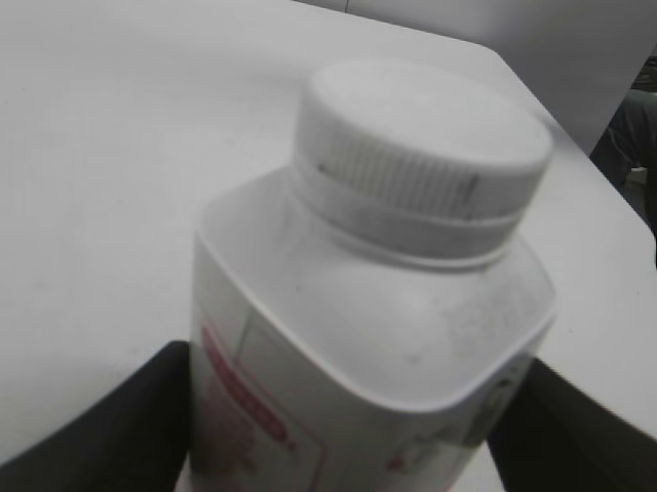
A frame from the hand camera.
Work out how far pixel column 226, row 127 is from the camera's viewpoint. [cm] 31.7 centimeters
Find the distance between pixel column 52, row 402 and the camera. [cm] 15.1 centimeters
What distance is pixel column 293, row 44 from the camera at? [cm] 47.8 centimeters
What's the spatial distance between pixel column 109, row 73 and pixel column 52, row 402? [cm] 25.6 centimeters
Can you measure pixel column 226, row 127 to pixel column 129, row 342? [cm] 17.6 centimeters
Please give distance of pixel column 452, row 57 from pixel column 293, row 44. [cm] 19.1 centimeters
